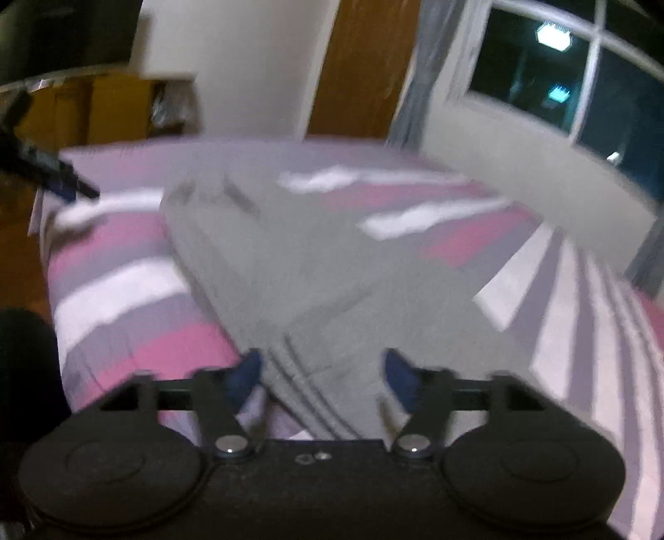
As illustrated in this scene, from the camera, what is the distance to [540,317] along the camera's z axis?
14.00 inches

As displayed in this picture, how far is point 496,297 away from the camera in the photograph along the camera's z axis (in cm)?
36.6

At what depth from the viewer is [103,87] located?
3.413 ft

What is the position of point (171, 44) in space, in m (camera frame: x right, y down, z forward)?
(-1.039, -1.602, 1.410)

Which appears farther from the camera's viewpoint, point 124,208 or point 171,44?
point 171,44

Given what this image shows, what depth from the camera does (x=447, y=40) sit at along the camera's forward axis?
1.496 metres

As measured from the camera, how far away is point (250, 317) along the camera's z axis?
0.232 meters

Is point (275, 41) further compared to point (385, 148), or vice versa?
point (275, 41)

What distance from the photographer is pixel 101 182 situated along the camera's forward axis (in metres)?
0.385

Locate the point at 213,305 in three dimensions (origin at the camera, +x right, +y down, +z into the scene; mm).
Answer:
(-89, 17, 232)

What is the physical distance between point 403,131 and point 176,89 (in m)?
1.592

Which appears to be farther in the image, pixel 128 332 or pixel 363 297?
pixel 363 297

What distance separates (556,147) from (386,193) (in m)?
1.675

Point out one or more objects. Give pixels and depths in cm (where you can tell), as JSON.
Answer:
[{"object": "pants", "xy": [291, 265], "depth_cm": 30.1}, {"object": "window", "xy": [581, 82]}, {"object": "bed", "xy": [125, 290], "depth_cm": 22.3}]

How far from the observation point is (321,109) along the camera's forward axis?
246.5cm

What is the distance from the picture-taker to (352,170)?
707 millimetres

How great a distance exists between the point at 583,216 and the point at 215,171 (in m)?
2.028

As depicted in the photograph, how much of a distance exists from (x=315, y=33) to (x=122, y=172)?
263.5 cm
